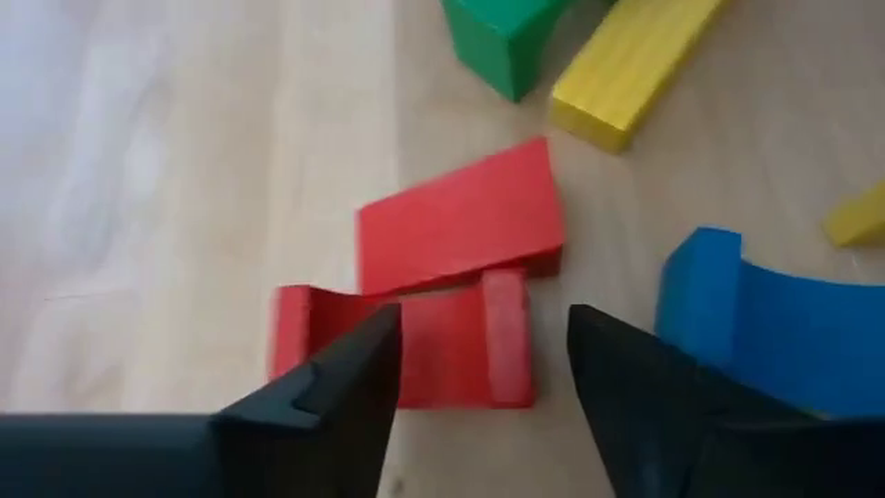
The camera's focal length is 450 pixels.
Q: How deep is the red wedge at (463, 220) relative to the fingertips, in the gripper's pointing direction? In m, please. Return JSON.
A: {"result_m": 0.016}
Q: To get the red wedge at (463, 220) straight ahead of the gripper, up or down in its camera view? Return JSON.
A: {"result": "up"}
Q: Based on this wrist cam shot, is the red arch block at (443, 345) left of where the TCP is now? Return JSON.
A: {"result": true}
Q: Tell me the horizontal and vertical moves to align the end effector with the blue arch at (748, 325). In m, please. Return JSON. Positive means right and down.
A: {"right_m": 0.058, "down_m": -0.006}
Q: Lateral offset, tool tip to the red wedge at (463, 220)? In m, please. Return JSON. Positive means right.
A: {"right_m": -0.006}
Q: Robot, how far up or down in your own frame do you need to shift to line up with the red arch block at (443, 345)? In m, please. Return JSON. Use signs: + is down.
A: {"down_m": 0.005}
